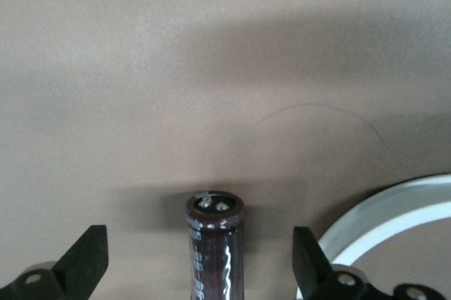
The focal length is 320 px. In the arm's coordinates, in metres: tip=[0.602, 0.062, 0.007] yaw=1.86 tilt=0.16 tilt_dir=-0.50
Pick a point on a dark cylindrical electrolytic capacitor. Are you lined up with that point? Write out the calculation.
Dark cylindrical electrolytic capacitor: pixel (214, 212)
Going straight down, the gripper lands at: (200, 243)
Error right in the image ≈ 0.008 m
Error up in the image ≈ 0.021 m
Image right, in the arm's axes = (cos(yaw), sin(yaw)) = (cos(1.86), sin(1.86)) = (-0.285, 0.958)
Image up, in the arm's axes = (-sin(yaw), cos(yaw)) = (-0.958, -0.285)
Move = error right · image right + error up · image up = 0.008 · (-0.285, 0.958) + 0.021 · (-0.958, -0.285) = (-0.022, 0.002) m
New position = tip + move = (0.602, 0.062) + (-0.022, 0.002) = (0.580, 0.064) m
Length of the move = √((-0.022)² + 0.002²) = 0.022 m
Lined up (within 0.02 m)? 0.022 ≥ 0.02, so no
